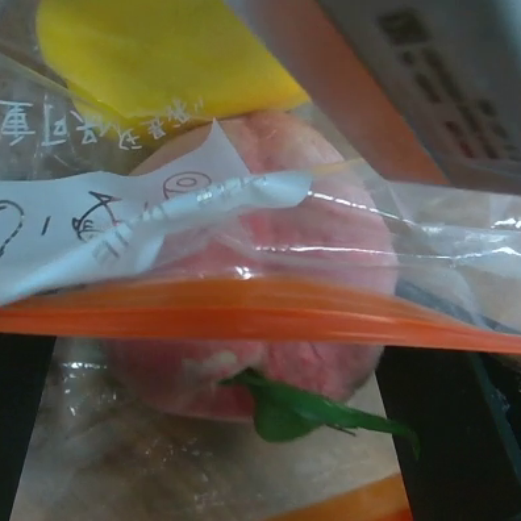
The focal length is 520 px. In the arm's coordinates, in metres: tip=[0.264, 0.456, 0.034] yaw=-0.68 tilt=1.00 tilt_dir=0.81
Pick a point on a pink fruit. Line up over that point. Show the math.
Pink fruit: at (341, 241)
Where the gripper would land: (208, 275)
Offset right in the picture ≈ 0.020 m
Offset up in the picture ≈ 0.007 m
Picture right, in the arm's axes = (cos(yaw), sin(yaw)) = (cos(-0.68), sin(-0.68)) = (0.778, -0.629)
Picture up, in the arm's axes = (-sin(yaw), cos(yaw)) = (0.629, 0.778)
Move = offset right × picture right + offset up × picture up = 0.020 × (0.778, -0.629) + 0.007 × (0.629, 0.778) = (0.020, -0.007) m
Goal = tip + move = (0.264, 0.456) + (0.020, -0.007) = (0.284, 0.449) m
Distance to move = √(0.020² + (-0.007)²) = 0.021 m
Already lined up (within 0.02 m)? 0.021 ≥ 0.02, so no
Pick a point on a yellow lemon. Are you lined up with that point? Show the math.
Yellow lemon: at (157, 59)
Where the gripper would land: (208, 275)
Offset right in the picture ≈ -0.016 m
Offset up in the picture ≈ 0.050 m
Picture right, in the arm's axes = (cos(yaw), sin(yaw)) = (cos(-0.68), sin(-0.68)) = (0.778, -0.629)
Picture up, in the arm's axes = (-sin(yaw), cos(yaw)) = (0.629, 0.778)
Move = offset right × picture right + offset up × picture up = -0.016 × (0.778, -0.629) + 0.050 × (0.629, 0.778) = (0.019, 0.049) m
Goal = tip + move = (0.264, 0.456) + (0.019, 0.049) = (0.283, 0.505) m
Distance to move = √(0.019² + 0.049²) = 0.053 m
Lined up (within 0.02 m)? 0.053 ≥ 0.02, so no
